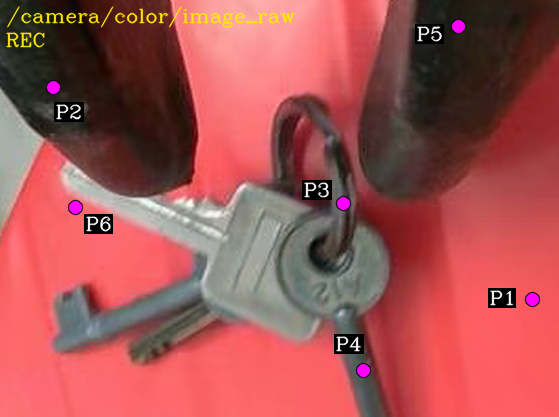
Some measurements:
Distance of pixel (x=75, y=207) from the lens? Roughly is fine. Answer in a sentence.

Pixel (x=75, y=207) sits about 166 millimeters away.

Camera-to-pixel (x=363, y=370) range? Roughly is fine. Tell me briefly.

Somewhere near 125 millimeters.

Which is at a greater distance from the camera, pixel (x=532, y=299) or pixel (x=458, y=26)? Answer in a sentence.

I think pixel (x=532, y=299).

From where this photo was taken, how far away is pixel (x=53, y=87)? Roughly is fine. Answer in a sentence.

I'd estimate 71 millimeters.

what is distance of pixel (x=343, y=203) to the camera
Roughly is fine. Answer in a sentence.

The camera is 117 millimeters from pixel (x=343, y=203).

